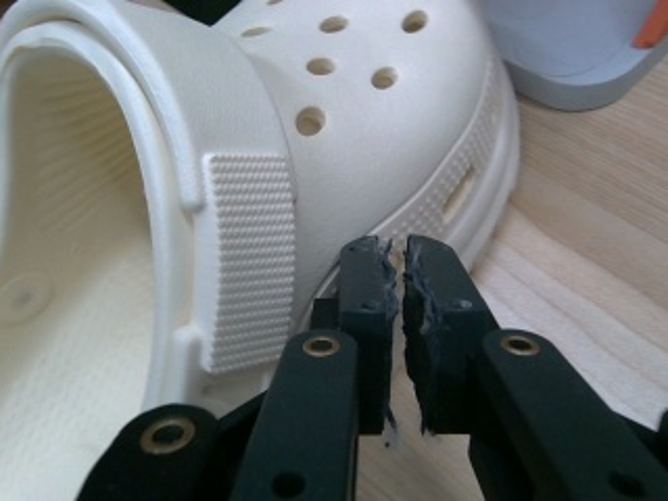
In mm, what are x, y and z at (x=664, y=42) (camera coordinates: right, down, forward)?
(122, -77, 161)

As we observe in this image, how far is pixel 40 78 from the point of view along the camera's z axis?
10.3 cm

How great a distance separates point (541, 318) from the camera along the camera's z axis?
0.442 ft

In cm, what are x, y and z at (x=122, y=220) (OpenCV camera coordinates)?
(-7.3, -1.0, 16.1)

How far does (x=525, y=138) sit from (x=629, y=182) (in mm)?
39

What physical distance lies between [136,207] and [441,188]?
0.358ft

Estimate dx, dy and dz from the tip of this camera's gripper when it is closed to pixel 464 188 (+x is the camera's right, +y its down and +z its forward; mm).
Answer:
(21, -23, 8)

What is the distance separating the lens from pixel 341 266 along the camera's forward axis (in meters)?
0.09

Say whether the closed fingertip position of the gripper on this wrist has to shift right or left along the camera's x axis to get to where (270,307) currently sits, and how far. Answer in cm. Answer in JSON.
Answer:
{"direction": "left", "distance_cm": 2.6}

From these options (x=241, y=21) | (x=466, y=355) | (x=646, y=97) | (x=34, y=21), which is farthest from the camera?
(x=646, y=97)

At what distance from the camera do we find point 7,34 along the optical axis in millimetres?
99

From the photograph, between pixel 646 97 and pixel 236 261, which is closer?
pixel 236 261

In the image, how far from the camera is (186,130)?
7.4 cm

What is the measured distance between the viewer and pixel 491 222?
144 mm

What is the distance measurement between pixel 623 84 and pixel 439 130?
103 mm

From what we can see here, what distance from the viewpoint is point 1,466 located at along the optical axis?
0.465 feet

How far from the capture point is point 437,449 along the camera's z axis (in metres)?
0.13

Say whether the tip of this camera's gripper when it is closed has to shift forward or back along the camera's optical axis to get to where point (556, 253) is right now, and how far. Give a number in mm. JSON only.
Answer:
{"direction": "forward", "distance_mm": 31}

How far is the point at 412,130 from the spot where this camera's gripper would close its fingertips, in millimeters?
35

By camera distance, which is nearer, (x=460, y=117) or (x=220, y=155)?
(x=220, y=155)

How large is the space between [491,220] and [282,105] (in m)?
0.08

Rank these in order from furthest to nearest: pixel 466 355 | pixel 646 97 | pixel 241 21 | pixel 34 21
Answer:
pixel 646 97
pixel 241 21
pixel 34 21
pixel 466 355

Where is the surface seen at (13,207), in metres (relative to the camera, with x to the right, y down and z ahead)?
(-0.091, -0.012, 0.132)

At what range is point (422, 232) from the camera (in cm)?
10.9

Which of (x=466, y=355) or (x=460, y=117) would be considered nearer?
(x=466, y=355)

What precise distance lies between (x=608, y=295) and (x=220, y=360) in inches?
4.56
